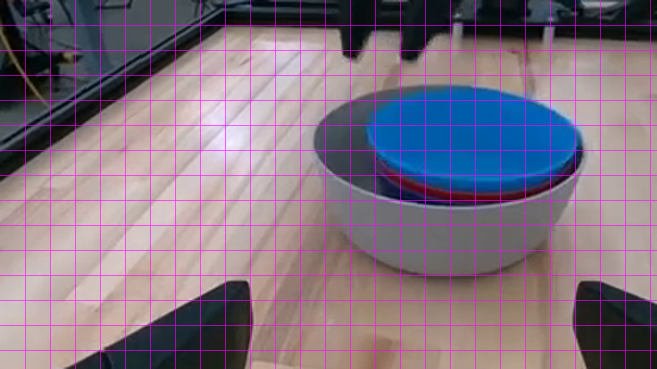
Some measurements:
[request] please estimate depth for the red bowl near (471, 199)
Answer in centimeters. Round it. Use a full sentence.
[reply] The red bowl near (471, 199) appears at a camera distance of 27 cm.
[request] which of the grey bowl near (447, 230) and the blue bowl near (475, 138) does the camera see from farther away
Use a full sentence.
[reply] In terms of distance to the camera, between the grey bowl near (447, 230) and the blue bowl near (475, 138) the larger belongs to the blue bowl.
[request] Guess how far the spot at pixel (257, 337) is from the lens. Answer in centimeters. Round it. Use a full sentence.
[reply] Seen from the camera, the spot at pixel (257, 337) lies at a depth of 28 cm.
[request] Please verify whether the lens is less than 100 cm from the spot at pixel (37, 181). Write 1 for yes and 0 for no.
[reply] 1
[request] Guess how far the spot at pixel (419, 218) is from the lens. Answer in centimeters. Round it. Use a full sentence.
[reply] The range from the camera to the spot at pixel (419, 218) is 27 cm.
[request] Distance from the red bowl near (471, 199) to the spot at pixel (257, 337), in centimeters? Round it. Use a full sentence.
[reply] In the real scene, the spot at pixel (257, 337) and the red bowl near (471, 199) are separated by 13 cm, point to point.
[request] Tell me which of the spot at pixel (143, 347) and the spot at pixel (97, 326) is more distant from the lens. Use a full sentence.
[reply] Of the pair the spot at pixel (143, 347) and the spot at pixel (97, 326), the one farther out is the spot at pixel (97, 326).
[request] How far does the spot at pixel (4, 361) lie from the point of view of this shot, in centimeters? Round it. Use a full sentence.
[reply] Judging by eye, the spot at pixel (4, 361) is 28 cm from the camera.
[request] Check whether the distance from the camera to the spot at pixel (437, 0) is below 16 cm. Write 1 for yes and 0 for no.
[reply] 0
